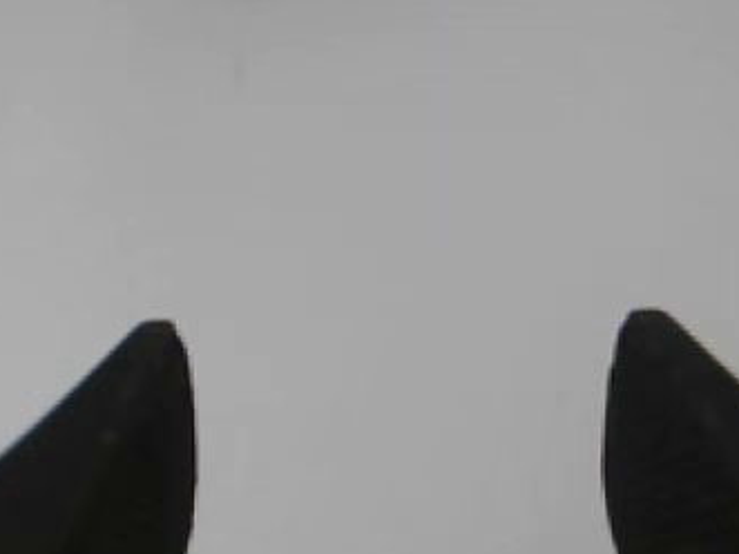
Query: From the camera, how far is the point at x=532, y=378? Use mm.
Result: It's roughly 369 mm from the lens.
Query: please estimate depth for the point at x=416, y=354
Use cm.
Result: The depth is 37 cm.
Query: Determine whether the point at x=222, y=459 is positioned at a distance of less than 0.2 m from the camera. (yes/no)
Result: no
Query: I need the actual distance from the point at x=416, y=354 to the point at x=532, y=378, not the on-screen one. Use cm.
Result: My estimate is 4 cm.
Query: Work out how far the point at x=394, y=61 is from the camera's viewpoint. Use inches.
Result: Somewhere near 18 in.
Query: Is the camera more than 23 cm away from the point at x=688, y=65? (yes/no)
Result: yes
